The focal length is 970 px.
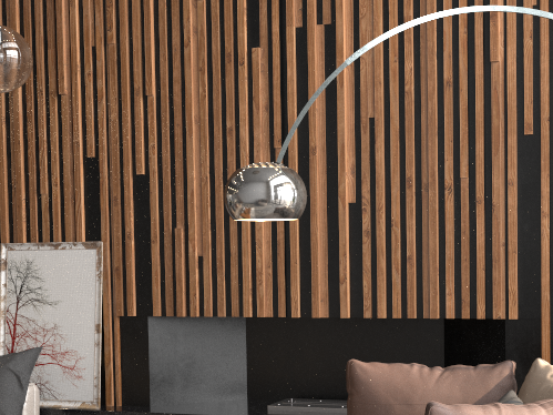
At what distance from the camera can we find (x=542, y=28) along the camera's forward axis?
496 cm

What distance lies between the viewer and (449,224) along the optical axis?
5.11m

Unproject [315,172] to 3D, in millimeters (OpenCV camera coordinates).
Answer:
(218, -189, 5410)

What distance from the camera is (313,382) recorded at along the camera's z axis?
5879 millimetres

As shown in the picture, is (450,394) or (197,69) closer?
(450,394)

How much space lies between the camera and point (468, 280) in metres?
5.07

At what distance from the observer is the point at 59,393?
5929 mm

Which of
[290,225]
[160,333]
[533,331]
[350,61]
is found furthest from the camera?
[160,333]

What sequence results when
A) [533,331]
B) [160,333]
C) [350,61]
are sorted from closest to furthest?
1. [350,61]
2. [533,331]
3. [160,333]

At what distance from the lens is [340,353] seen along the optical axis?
582 cm

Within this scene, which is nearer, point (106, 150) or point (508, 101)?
point (508, 101)

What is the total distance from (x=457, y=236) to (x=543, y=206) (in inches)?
19.0

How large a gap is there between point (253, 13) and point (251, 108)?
0.52 meters

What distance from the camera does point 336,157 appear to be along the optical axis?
5.40 meters

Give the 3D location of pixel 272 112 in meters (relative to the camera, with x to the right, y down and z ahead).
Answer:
(-0.02, -0.53, 5.57)

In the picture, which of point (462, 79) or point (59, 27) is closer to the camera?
point (462, 79)

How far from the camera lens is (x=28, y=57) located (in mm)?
3671

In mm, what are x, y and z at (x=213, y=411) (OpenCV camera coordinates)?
(-367, 1180, 5595)

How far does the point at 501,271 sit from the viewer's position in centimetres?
499

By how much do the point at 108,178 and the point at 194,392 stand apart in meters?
1.39

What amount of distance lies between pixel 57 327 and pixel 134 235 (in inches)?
29.5

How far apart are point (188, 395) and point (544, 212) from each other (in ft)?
7.99

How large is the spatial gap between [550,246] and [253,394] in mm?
2152
